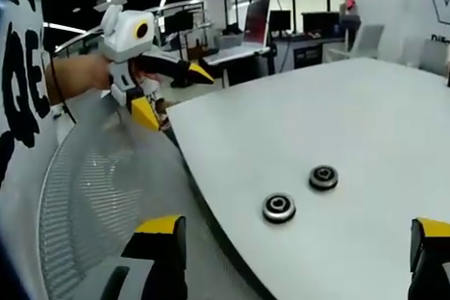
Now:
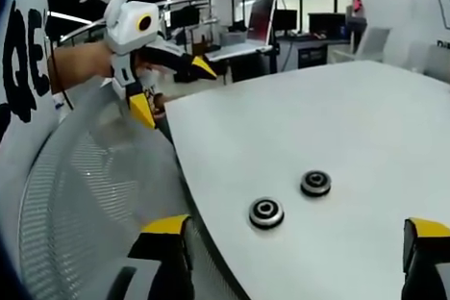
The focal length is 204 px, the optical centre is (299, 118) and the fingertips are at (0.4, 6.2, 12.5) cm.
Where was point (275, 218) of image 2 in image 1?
[287, 213]
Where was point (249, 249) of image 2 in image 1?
[264, 244]
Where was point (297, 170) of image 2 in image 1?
[304, 166]
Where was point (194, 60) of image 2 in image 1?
[191, 65]
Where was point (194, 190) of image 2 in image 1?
[205, 192]
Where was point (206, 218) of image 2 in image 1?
[219, 217]
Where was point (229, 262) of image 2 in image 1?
[246, 259]
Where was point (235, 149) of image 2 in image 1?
[239, 150]
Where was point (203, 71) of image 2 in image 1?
[200, 76]
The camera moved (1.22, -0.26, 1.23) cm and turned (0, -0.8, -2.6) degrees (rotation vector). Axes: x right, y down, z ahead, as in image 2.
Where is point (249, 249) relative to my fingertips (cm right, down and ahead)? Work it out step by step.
Same point in image 1: (264, 244)
Lens distortion: too large to triangulate
Depth: about 19.1 cm
Right of the camera: about -5.6 cm
Down from the camera: about 14.8 cm
From the fingertips = (right, down, depth) - fingertips = (-5.6, 14.8, 19.1) - (0.4, 6.2, 12.5) = (-6.0, 8.6, 6.6) cm
Between the fingers? no
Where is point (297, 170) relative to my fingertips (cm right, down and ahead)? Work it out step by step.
Same point in image 1: (304, 166)
Lens distortion: small
With the camera's turn undone = (304, 166) rotated by (0, 0.8, 2.6) degrees = (305, 166)
Parallax in x = 305 - 297 = 8 px, too small to triangulate
Depth: about 31.9 cm
Right of the camera: about -0.2 cm
Down from the camera: about 8.4 cm
From the fingertips = (right, down, depth) - fingertips = (-0.2, 8.4, 31.9) - (0.4, 6.2, 12.5) = (-0.6, 2.2, 19.4) cm
Between the fingers? no
